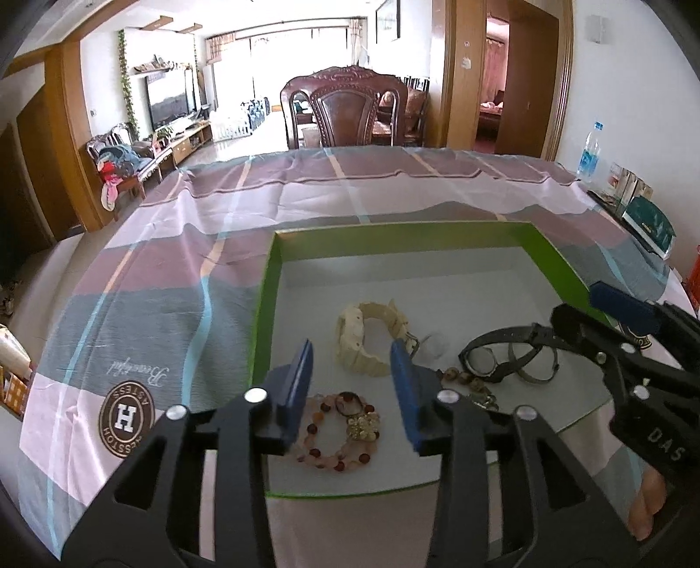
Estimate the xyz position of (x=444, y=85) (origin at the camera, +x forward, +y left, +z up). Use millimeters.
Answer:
(1654, -750, 1532)

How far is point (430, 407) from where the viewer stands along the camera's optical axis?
73mm

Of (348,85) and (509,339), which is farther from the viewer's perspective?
(348,85)

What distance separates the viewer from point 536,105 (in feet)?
6.253

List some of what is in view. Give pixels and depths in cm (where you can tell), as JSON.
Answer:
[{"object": "green box", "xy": [262, 297], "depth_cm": 17.7}, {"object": "pink bead bracelet", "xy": [333, 432]}, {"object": "small pale beaded ring", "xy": [433, 344]}, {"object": "water bottle", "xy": [588, 152]}, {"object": "small dark ring", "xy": [348, 401]}, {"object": "wooden chair", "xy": [345, 114], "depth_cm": 82.5}]

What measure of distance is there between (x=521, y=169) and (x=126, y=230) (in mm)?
970

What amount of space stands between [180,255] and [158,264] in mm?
38

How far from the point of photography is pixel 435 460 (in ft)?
0.500

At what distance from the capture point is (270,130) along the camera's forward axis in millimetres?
3933

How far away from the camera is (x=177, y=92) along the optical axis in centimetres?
298.5

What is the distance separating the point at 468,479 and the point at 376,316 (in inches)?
7.73

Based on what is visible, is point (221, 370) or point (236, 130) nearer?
point (221, 370)

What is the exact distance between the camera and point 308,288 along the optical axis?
0.893 ft

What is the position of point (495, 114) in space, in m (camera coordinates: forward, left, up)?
(3.691, -2.627, 2.957)

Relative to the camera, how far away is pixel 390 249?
255 mm

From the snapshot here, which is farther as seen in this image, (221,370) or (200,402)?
(221,370)

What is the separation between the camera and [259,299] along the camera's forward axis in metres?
0.173

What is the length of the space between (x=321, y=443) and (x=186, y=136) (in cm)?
439.4
